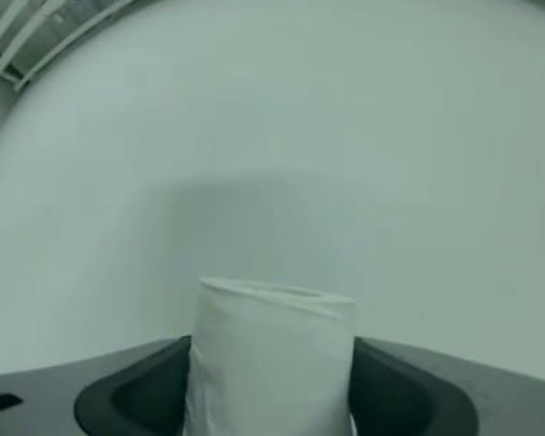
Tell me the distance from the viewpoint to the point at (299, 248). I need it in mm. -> 214 millimeters, roughly.
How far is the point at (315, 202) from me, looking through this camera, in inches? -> Close to 9.0 inches.
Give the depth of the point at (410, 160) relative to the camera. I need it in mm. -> The camera is 225 millimeters from the point at (410, 160).
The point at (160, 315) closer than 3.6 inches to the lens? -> No.
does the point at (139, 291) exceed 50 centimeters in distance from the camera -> No.
